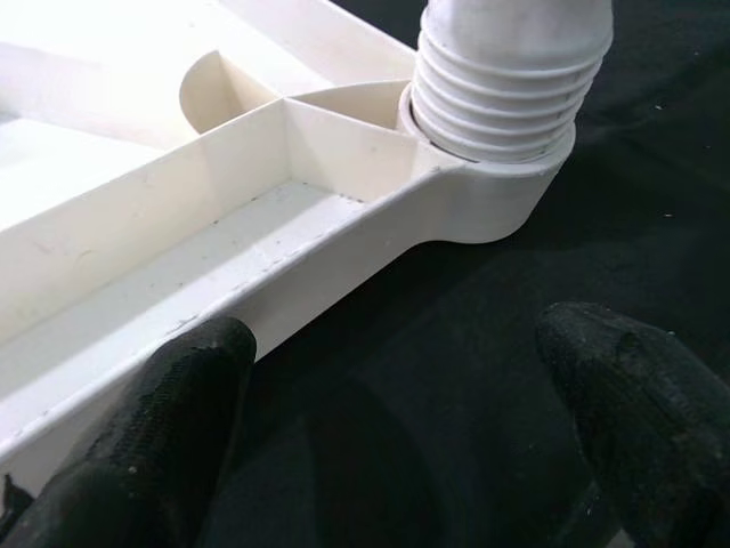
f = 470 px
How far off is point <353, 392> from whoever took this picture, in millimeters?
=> It's 140 millimeters away.
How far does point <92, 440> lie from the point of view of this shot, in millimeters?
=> I'd estimate 61 millimeters.
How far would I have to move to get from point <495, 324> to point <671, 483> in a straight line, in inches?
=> approx 3.8 inches
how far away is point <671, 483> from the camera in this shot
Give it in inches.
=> It's roughly 2.4 inches from the lens.
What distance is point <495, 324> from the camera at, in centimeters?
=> It's roughly 15.6 centimeters from the lens.
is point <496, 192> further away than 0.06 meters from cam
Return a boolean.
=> True
